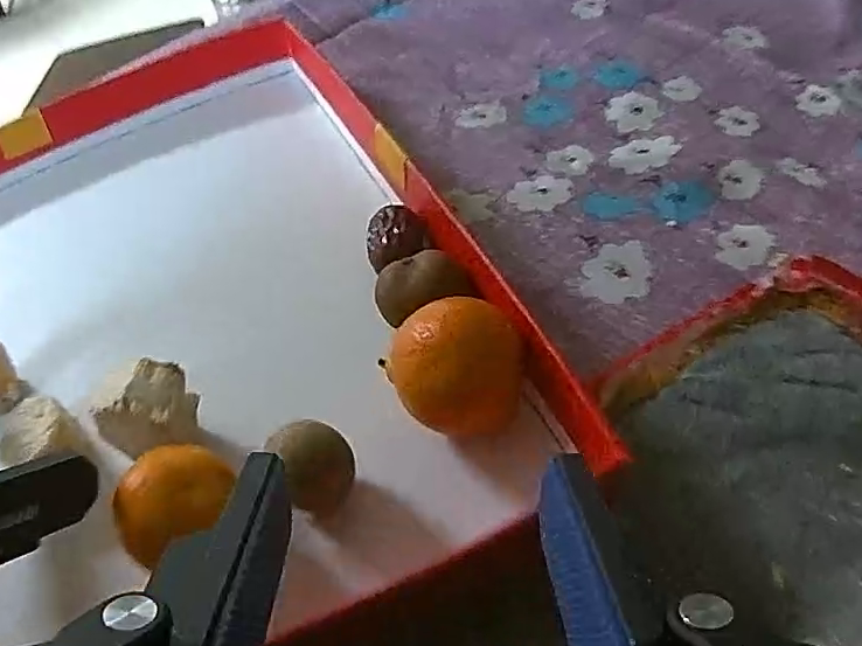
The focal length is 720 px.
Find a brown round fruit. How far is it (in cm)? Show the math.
Position in the image: (315, 456)
Opposite edges: (295, 422), (338, 507)
Apparent span = sqrt((338 - 295)**2 + (507 - 422)**2) = 95 px
True span ~ 2.4 cm
Depth = focal length * true span / apparent span = 720 * 2.4 / 95 = 18.2 cm
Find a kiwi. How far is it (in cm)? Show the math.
Position in the image: (426, 277)
Opposite edges: (376, 302), (461, 267)
Apparent span = sqrt((461 - 376)**2 + (302 - 267)**2) = 92 px
True span ~ 2.6 cm
Depth = focal length * true span / apparent span = 720 * 2.6 / 92 = 20.3 cm
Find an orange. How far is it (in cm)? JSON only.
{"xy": [173, 493], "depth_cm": 15.0}
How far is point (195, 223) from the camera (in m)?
0.26
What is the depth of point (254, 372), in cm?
21.0
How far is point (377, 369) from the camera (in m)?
0.20
